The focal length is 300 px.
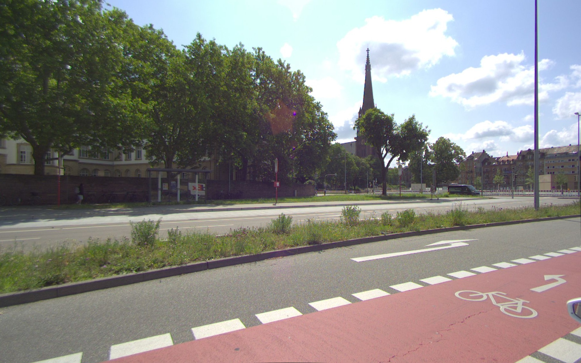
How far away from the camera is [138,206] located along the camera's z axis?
741 inches

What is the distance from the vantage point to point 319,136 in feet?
169

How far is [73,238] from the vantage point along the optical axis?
8.30 metres

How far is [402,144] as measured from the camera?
3630 cm

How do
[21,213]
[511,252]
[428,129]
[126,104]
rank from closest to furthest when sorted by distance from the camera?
[511,252], [21,213], [126,104], [428,129]

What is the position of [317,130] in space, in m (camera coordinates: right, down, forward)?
(4.16, -8.47, 49.81)

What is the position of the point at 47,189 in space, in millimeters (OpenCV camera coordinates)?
(-18788, 422, 22787)

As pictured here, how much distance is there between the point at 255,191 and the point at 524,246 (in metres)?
36.3

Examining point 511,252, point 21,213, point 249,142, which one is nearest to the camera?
point 511,252

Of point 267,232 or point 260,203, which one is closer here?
point 267,232

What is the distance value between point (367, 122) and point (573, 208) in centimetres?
2449

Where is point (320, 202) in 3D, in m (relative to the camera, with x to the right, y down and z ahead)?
(2.25, 1.44, 23.78)

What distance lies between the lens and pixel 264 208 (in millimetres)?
20137

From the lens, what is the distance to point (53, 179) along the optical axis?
23076 mm

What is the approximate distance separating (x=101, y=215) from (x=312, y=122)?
3588 cm

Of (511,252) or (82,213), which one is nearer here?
(511,252)

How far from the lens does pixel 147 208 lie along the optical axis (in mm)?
17786

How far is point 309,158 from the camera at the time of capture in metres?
46.2

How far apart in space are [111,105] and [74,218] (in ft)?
26.7

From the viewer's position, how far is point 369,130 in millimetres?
37689

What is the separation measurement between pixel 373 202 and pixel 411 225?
690 inches

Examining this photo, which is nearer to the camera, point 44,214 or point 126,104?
point 44,214

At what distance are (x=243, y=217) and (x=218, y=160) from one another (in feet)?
107
